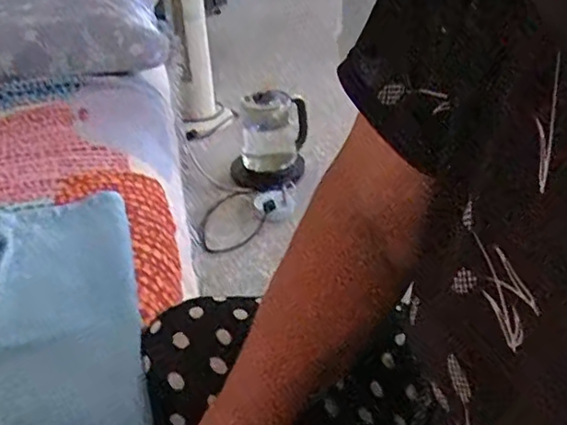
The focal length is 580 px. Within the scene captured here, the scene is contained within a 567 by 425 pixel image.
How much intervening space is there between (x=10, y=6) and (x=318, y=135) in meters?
0.891

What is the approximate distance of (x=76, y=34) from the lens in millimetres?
1059

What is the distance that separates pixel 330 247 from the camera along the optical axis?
409mm

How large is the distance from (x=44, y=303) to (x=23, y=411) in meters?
0.126

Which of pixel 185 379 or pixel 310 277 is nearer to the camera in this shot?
pixel 310 277

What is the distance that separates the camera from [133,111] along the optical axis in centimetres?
96.5

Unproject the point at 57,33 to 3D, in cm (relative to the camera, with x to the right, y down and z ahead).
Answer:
(-40.9, -32.4, 104.8)

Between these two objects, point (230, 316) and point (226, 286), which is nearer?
point (230, 316)

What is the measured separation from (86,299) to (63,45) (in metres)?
0.636

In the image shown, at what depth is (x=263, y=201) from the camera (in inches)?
56.04

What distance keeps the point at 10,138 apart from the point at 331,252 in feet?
2.122

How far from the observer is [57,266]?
601 mm

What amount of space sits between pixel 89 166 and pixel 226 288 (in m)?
0.555

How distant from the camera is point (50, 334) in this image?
524 millimetres

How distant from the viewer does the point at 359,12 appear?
90.5cm

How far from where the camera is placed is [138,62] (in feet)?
3.472

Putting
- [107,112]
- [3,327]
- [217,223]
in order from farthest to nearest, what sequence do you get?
1. [217,223]
2. [107,112]
3. [3,327]

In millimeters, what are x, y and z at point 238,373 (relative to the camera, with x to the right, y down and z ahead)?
(-32, 115, 413)

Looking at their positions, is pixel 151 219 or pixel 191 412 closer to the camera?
pixel 191 412

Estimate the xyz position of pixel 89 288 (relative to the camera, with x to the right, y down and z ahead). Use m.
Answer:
(-0.194, 0.076, 0.580)

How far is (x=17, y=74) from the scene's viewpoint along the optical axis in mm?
993

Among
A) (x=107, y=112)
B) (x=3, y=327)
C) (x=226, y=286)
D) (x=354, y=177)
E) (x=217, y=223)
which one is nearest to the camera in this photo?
(x=354, y=177)

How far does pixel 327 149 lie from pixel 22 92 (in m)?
0.952
